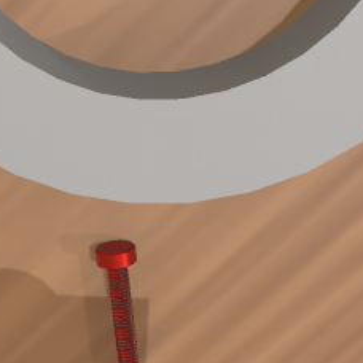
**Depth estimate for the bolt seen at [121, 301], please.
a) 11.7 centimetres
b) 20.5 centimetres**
b) 20.5 centimetres

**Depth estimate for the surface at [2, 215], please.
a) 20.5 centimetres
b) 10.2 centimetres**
a) 20.5 centimetres

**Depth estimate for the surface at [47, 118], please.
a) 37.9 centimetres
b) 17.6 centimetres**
b) 17.6 centimetres

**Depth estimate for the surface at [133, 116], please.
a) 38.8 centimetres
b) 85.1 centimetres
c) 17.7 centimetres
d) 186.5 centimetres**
c) 17.7 centimetres

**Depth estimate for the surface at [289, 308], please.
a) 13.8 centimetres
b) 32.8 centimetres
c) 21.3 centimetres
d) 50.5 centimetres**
c) 21.3 centimetres

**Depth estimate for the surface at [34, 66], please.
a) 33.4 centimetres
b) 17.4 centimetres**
b) 17.4 centimetres

